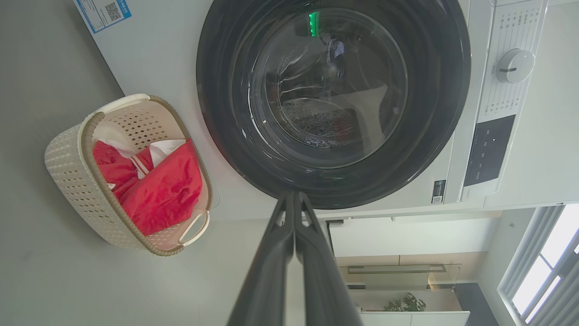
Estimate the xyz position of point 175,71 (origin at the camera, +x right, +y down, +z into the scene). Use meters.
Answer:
(-0.206, -0.185, 0.394)

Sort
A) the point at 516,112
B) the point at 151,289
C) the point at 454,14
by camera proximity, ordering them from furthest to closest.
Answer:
1. the point at 151,289
2. the point at 516,112
3. the point at 454,14

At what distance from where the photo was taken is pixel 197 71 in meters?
0.364

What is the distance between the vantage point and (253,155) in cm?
45.7

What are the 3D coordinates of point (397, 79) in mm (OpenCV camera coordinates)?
(188, -165, 382)

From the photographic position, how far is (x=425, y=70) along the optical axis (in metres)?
0.330

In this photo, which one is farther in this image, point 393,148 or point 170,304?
point 170,304

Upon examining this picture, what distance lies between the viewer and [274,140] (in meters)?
0.491

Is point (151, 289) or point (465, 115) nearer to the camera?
point (465, 115)

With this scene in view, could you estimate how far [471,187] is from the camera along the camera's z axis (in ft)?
1.515

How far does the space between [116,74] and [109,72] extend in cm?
3.4

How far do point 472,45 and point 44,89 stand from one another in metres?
0.701

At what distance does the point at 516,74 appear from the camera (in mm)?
328

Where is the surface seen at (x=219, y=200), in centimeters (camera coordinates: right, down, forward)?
(-17.5, 6.5, 54.8)

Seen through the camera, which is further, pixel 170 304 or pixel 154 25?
pixel 170 304

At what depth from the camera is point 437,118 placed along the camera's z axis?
0.351 m

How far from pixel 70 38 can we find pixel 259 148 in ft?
1.284

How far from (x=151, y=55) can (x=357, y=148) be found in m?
0.426

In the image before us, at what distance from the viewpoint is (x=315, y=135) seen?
484mm

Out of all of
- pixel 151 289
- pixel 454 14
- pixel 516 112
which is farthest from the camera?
pixel 151 289

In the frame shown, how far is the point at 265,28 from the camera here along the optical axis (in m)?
0.371

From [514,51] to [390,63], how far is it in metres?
0.180

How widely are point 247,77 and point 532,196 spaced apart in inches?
28.45
